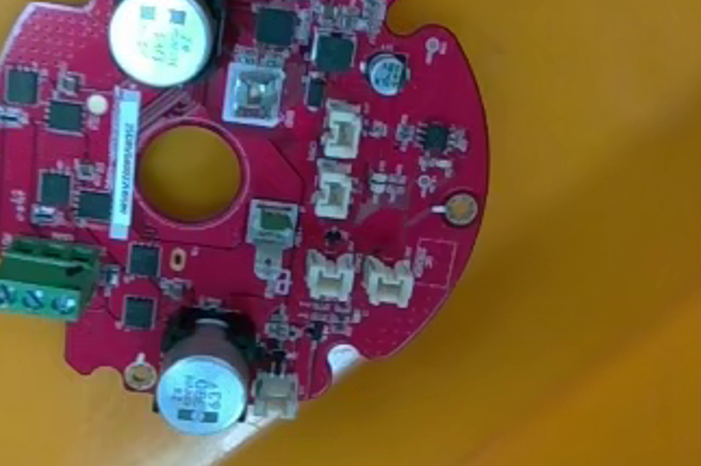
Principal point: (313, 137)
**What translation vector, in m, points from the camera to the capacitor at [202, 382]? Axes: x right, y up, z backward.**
[-0.019, -0.042, -0.147]

